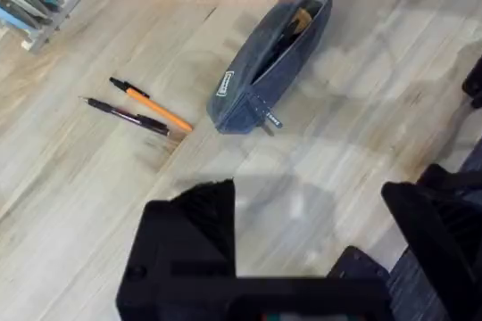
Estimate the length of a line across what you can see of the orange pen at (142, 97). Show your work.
Physical size ~ 14.4 cm
Edges: (111, 78), (192, 128)
Apparent size = sqrt((192 - 111)**2 + (128 - 78)**2) = 95 px
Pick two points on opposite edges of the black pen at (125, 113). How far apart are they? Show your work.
Physical size ~ 14.2 cm
Edges: (82, 97), (169, 131)
Apparent size = sqrt((169 - 82)**2 + (131 - 97)**2) = 93 px
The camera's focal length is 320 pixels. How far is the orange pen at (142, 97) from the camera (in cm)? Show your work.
Distance from the camera = focal length * physical size / apparent size = 320 * 14.4 / 95 = 48.5 cm
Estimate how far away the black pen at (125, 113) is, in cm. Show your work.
Distance from the camera = focal length * physical size / apparent size = 320 * 14.2 / 93 = 48.9 cm
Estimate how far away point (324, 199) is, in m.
0.480
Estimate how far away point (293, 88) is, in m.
0.498
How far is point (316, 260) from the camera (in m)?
0.470
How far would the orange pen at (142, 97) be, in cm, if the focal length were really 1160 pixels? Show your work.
Distance from the camera = focal length * physical size / apparent size = 1160 * 14.4 / 95 = 175.8 cm
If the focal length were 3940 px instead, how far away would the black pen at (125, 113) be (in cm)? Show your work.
Distance from the camera = focal length * physical size / apparent size = 3940 * 14.2 / 93 = 601.6 cm
